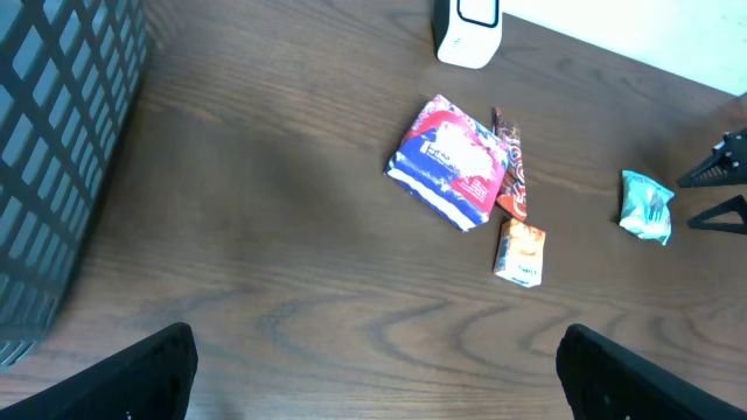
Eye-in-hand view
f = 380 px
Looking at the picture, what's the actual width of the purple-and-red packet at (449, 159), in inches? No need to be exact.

5 in

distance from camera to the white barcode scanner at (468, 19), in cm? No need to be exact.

52 cm

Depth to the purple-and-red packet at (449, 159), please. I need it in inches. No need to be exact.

18 in

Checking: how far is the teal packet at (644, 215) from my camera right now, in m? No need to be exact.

0.59 m

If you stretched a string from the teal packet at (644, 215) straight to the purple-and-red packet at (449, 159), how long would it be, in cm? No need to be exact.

36 cm

